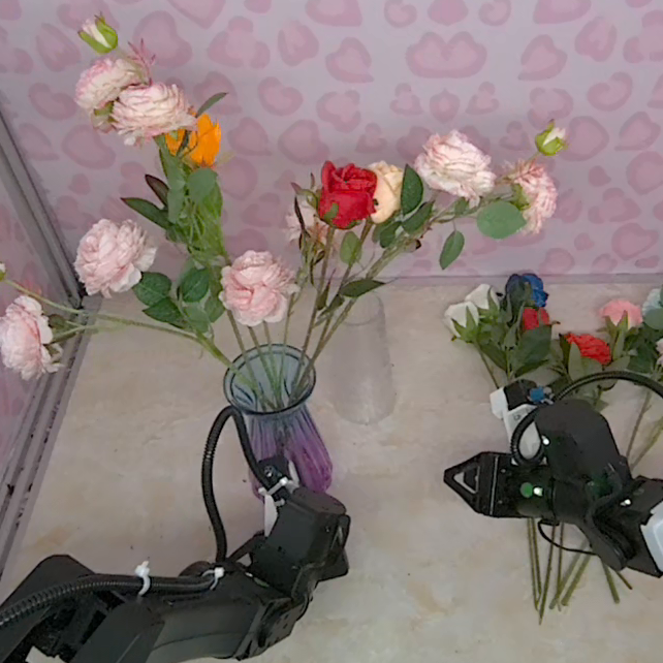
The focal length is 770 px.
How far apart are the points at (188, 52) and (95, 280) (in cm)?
40.9
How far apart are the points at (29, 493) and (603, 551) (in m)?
0.748
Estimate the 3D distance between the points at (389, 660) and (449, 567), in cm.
13.0
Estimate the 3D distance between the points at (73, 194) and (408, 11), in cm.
55.6
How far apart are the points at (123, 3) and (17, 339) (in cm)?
47.1
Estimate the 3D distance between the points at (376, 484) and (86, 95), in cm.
56.4
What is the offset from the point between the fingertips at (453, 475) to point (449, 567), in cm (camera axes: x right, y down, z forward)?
-0.3, 11.6, 3.2
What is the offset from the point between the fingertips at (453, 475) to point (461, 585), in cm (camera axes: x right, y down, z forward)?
1.0, 13.4, 2.1
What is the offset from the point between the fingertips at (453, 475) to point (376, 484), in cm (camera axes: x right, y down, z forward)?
-9.4, 3.0, 10.7
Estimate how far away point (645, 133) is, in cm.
107.4
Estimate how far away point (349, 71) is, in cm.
100.6
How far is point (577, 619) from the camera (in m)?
0.894
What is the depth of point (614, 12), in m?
0.950
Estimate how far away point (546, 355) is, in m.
1.110
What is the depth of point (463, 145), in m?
0.707
